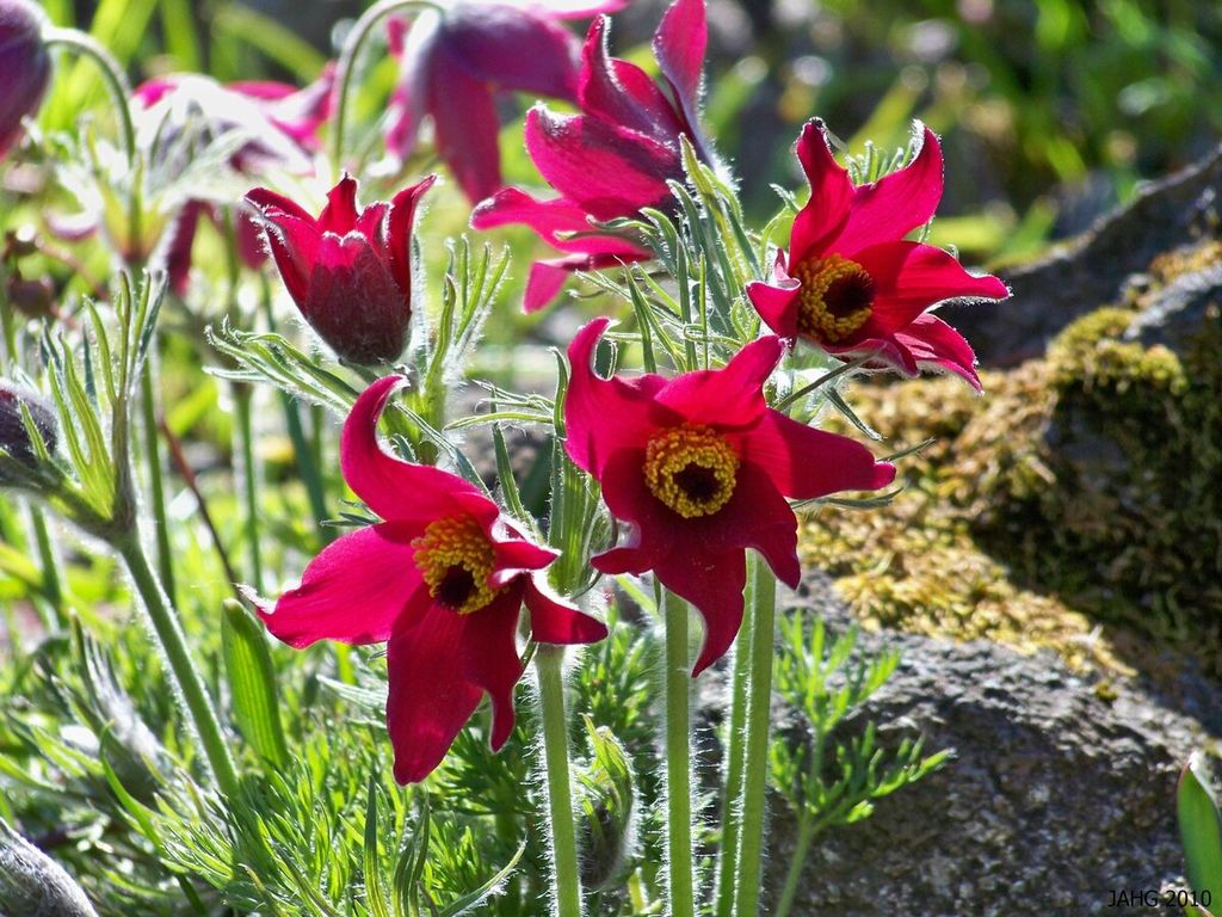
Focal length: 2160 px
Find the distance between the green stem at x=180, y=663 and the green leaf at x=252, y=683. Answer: 2.3 cm
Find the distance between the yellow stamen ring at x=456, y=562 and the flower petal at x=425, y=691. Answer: 2.2 cm
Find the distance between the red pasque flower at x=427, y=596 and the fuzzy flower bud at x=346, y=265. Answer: 5.5 cm
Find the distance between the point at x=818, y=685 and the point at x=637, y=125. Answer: 12.8 cm
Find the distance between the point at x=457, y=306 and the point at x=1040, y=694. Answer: 17.0 cm
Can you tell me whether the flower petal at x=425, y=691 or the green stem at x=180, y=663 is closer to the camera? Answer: the flower petal
